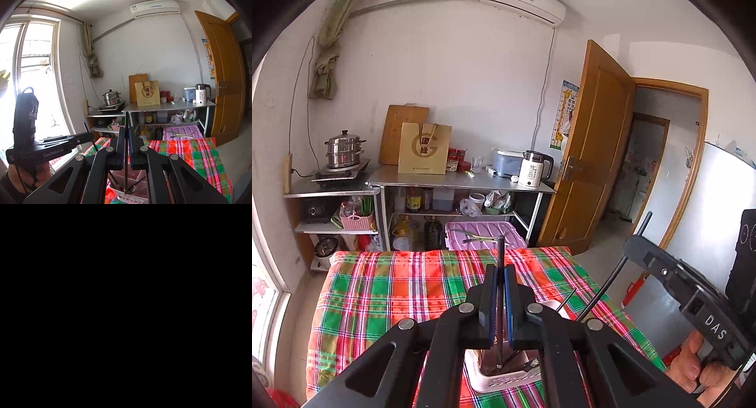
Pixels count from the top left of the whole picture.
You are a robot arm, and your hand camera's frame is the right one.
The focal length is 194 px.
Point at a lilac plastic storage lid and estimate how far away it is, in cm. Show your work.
Location: (484, 234)
Edge pixels: (445, 235), (518, 233)
Span in pixels = √((518 − 445)² + (235 − 233)²) = 73 px
True span ≈ 54.3 cm
Depth = focal length × true span ÷ span in pixels = 194 × 54.3 ÷ 73 = 144.3 cm
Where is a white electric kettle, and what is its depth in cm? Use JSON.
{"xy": [534, 169], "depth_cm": 118.5}
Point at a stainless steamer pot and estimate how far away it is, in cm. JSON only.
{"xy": [344, 150], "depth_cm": 80.3}
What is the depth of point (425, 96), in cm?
109.8
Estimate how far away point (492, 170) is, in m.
1.422
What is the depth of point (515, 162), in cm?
135.4
